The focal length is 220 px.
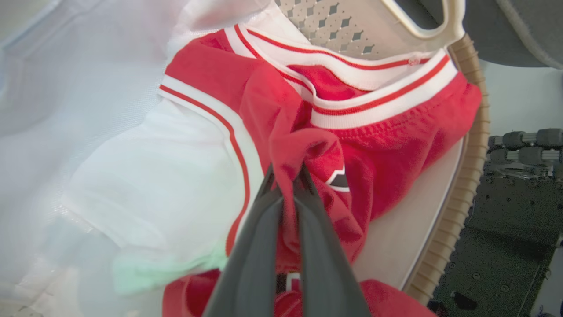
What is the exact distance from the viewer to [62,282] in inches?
5.25

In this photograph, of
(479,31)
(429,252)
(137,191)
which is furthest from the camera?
(479,31)

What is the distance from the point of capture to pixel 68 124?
13.1 centimetres

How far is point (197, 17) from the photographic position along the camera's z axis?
0.162 meters

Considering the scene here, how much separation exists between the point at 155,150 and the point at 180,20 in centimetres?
10.0

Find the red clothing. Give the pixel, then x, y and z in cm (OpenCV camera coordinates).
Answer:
(396, 145), at (6.2, -0.3, 11.4)

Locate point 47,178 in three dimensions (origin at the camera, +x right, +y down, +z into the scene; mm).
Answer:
(-147, 17, 127)

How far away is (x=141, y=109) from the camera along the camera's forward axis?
16.2 centimetres

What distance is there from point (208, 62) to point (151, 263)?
154 millimetres

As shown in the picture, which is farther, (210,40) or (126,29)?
(210,40)

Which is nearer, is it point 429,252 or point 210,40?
point 429,252

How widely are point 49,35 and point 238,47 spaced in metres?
0.108

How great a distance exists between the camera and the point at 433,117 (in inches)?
4.26

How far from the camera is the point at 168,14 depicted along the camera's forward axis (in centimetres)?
14.9

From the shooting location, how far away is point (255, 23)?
18.1cm

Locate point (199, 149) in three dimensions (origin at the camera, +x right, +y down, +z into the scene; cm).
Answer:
(-6.5, -0.2, 17.0)

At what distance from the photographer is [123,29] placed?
0.132 m

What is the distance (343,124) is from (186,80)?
12.7 centimetres
